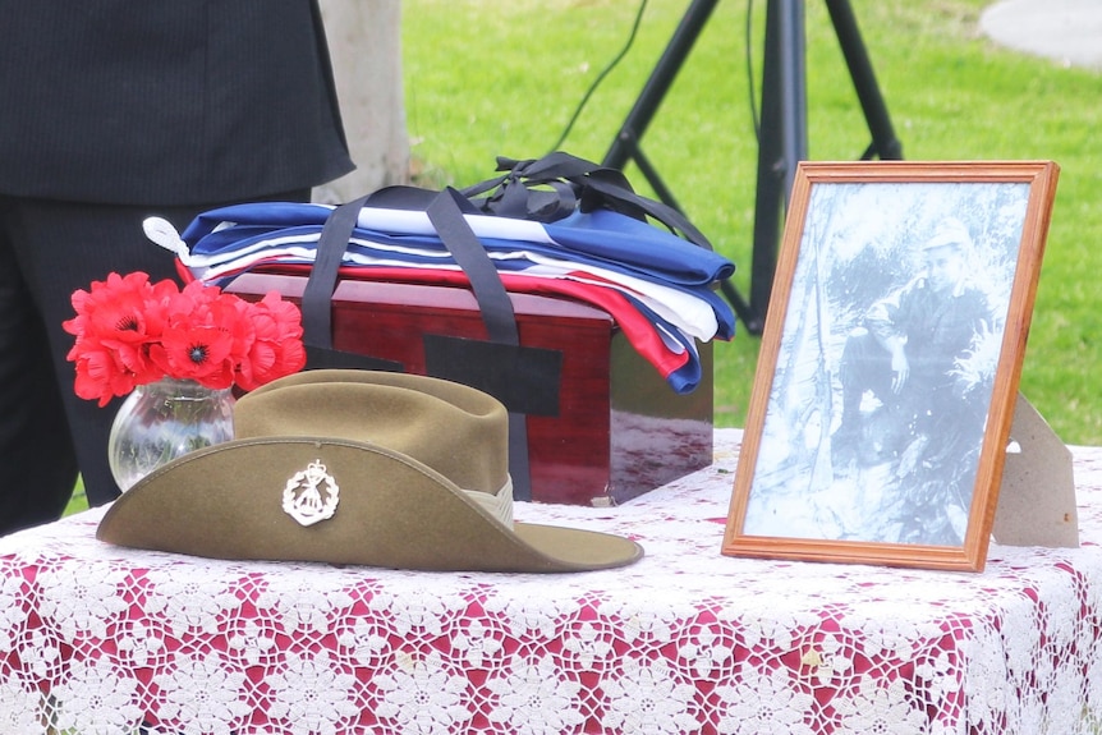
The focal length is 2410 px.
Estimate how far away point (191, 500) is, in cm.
155.0
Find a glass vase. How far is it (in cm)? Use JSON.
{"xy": [166, 426], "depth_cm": 166.5}
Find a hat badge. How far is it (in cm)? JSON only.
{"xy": [311, 495], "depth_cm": 153.0}
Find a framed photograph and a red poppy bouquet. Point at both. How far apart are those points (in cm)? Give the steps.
Framed photograph: at (891, 364), depth ≈ 154.4 cm
Red poppy bouquet: at (178, 336), depth ≈ 162.7 cm
Offset in the image plane ≈ 47.1 cm
Depth offset = 162.7 - 154.4 = 8.3 cm
Straight-line distance = √(offset in the image plane² + depth offset²) = √(47.1² + 8.3²) = 47.8 cm
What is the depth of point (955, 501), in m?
1.486
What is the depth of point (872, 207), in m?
1.592
